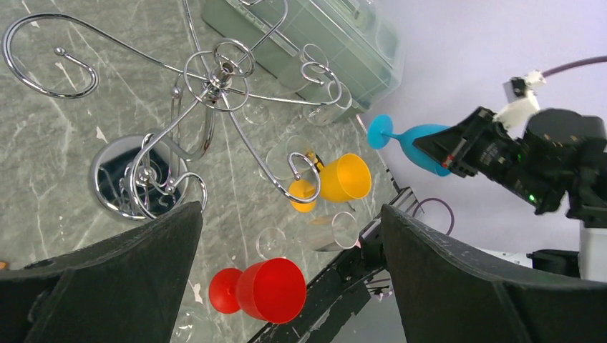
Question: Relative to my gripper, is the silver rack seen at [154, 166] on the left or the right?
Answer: left

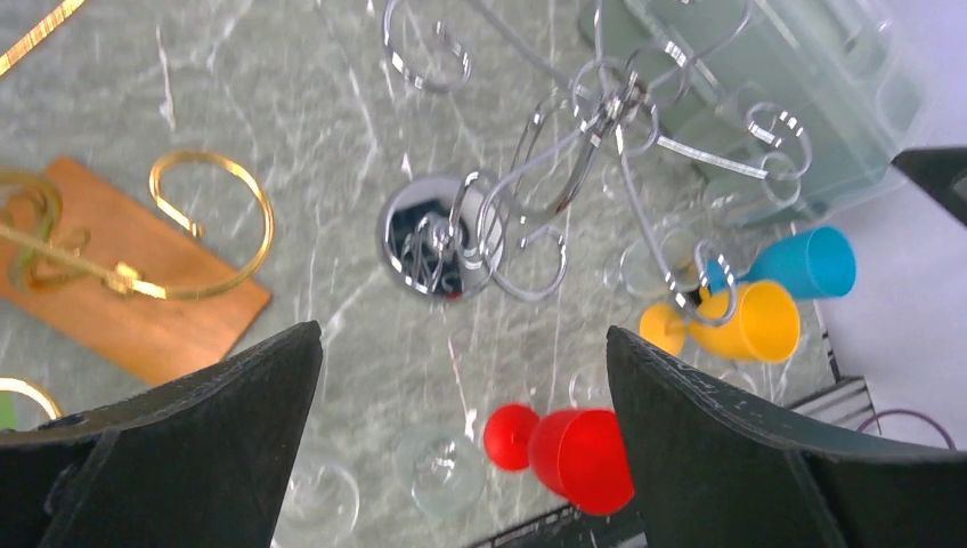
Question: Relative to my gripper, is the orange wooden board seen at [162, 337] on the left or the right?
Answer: left

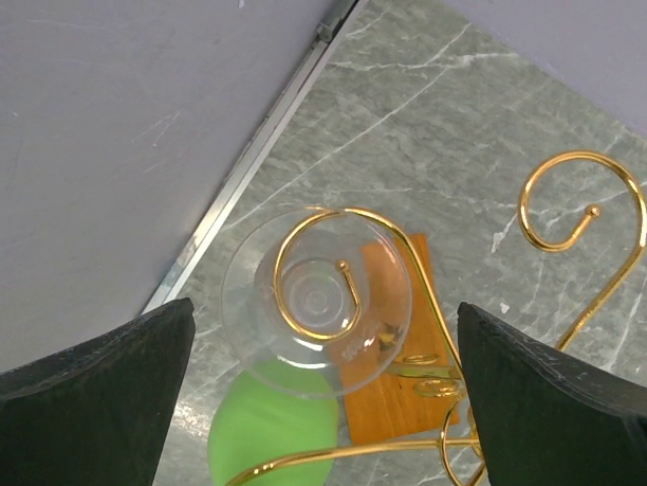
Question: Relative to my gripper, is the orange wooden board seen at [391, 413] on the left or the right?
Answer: right

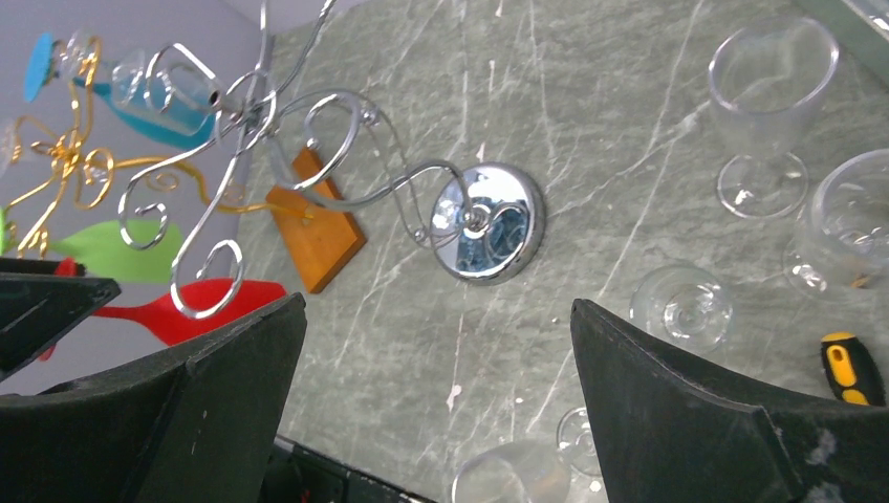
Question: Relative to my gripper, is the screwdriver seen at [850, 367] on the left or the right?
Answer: right

